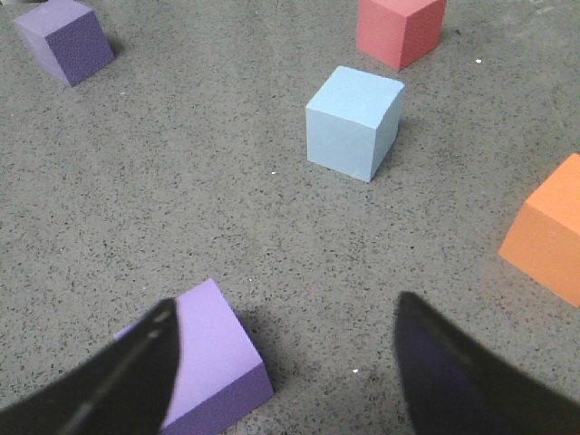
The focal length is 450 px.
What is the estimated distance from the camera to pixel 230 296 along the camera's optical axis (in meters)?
0.32

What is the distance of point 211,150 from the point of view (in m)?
0.41

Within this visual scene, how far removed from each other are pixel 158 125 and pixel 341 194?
7.75 inches

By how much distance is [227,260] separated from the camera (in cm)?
34.0

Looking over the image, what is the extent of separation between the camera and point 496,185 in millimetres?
366

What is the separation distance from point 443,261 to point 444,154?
0.11 meters

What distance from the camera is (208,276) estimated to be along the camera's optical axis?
332 mm

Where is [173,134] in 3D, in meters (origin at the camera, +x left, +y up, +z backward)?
(0.109, 0.069, -0.429)

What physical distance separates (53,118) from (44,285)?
197 mm

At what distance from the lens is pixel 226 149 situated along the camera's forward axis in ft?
1.35

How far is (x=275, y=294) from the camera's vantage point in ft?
1.05

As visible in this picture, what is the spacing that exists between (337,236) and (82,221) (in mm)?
211

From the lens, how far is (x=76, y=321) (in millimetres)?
318

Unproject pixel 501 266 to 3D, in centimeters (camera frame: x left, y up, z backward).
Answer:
(-15.3, -4.3, -32.1)

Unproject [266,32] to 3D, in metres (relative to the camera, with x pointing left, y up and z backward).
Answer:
(0.024, 0.205, -0.527)

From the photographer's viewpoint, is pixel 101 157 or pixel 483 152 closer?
pixel 483 152

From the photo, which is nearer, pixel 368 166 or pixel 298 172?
pixel 368 166

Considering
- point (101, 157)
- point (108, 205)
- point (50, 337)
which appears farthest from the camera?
point (101, 157)

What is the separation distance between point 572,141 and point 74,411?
17.10 inches

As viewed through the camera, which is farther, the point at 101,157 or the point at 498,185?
the point at 101,157

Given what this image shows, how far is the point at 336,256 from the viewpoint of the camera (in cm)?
33.6

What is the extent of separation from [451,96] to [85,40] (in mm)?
380

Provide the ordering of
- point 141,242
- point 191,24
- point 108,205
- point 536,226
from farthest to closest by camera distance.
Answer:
point 191,24 > point 108,205 > point 141,242 > point 536,226
